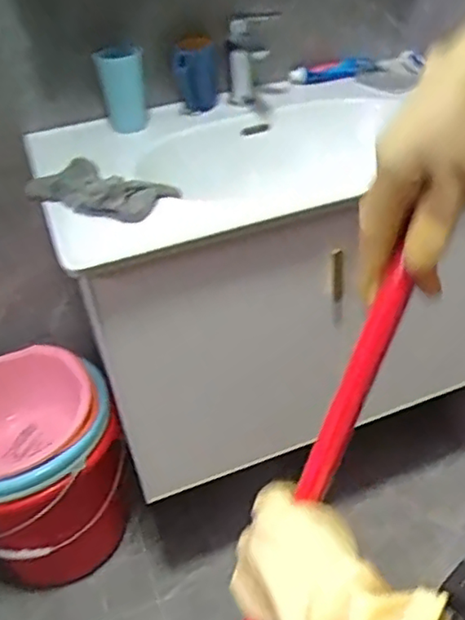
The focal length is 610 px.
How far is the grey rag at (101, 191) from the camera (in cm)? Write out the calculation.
Opposite edges: (25, 187), (180, 196)
True size ≈ 22.2 cm
Size in pixels = √((180 - 25)² + (196 - 187)²) = 155 px
Distance from the camera = focal length · true size / size in pixels = 610 · 22.2 / 155 = 87.4 cm
